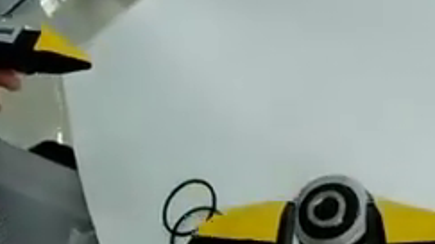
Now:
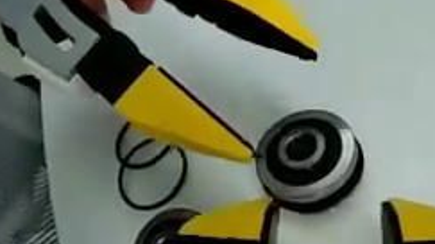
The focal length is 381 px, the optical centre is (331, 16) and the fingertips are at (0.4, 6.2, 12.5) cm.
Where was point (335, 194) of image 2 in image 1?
[357, 243]
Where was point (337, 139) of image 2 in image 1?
[354, 197]
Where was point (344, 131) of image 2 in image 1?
[359, 190]
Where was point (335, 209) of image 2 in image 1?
out of view
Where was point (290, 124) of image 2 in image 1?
[316, 189]
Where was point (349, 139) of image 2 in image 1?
[364, 194]
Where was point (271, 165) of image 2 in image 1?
[302, 222]
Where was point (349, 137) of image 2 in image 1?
[363, 193]
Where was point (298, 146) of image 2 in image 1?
[323, 208]
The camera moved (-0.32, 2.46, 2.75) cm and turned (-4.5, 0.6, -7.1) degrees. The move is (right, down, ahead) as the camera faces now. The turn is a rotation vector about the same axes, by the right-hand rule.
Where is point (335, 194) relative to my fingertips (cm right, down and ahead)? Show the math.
Match in image 1: (357, 243)
Lens distortion: too large to triangulate
Estimated depth ≈ 13.1 cm
Right of the camera ≈ 0.2 cm
Down from the camera ≈ 6.7 cm
Offset = (right, down, depth) - fingertips = (0.2, 6.7, 13.1) - (0.4, 6.2, 12.5) = (-0.2, 0.5, 0.6) cm
Would the fingertips close on that exact spot? maybe
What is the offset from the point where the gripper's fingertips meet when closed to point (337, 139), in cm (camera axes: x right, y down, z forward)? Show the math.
Match in image 1: (354, 197)
Lens distortion: too large to triangulate
Estimated depth ≈ 14.3 cm
Right of the camera ≈ 0.2 cm
Down from the camera ≈ 4.8 cm
Offset = (right, down, depth) - fingertips = (0.2, 4.8, 14.3) - (0.4, 6.2, 12.5) = (-0.2, -1.4, 1.8) cm
Would the fingertips close on that exact spot? no
